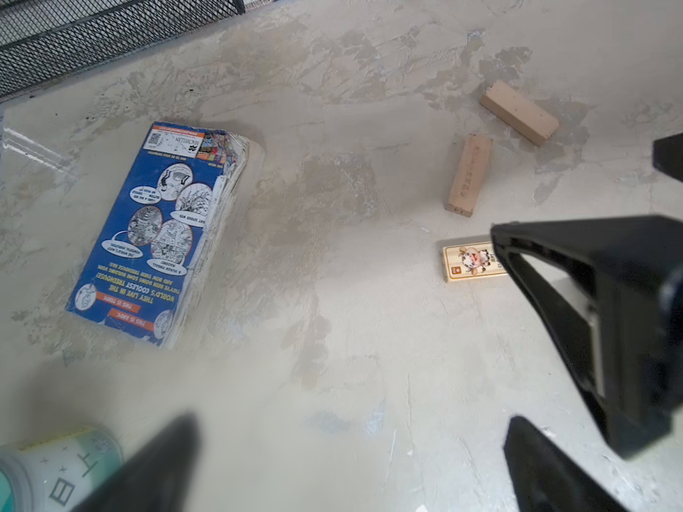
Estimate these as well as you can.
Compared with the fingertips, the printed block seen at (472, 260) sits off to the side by 108 mm to the right.
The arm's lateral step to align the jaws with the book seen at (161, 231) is 178 mm to the left.
